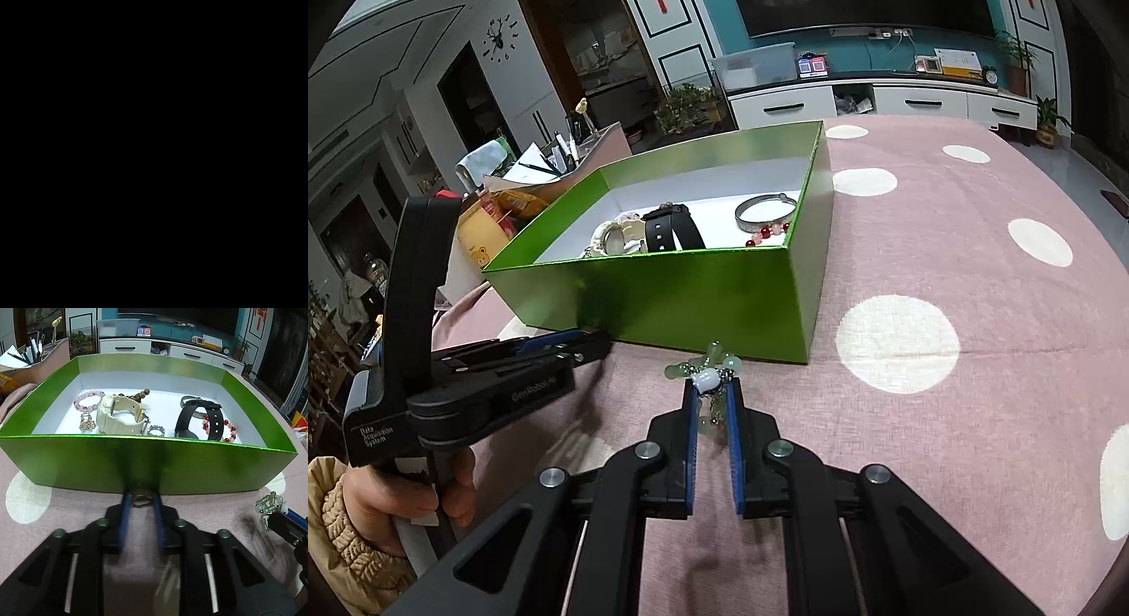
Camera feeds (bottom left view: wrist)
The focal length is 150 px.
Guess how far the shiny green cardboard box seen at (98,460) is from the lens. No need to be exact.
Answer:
8 cm
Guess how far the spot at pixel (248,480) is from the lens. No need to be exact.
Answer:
12 cm
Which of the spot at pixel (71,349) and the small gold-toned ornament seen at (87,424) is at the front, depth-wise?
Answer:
The small gold-toned ornament seen at (87,424)
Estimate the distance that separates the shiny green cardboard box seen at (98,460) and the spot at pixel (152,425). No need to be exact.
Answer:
11 cm
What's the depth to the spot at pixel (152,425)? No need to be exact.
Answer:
18 cm
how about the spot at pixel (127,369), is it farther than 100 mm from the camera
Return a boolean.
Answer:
True
